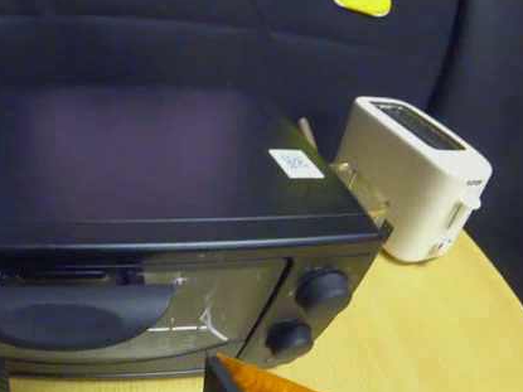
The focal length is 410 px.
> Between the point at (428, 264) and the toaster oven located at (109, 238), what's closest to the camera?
the toaster oven located at (109, 238)
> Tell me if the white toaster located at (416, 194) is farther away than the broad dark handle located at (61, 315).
yes
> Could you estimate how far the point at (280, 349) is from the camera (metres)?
0.266 metres
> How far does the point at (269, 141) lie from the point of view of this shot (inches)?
12.3 inches
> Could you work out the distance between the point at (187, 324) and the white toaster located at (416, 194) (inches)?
13.5 inches
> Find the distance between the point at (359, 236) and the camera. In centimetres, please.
23.4 centimetres
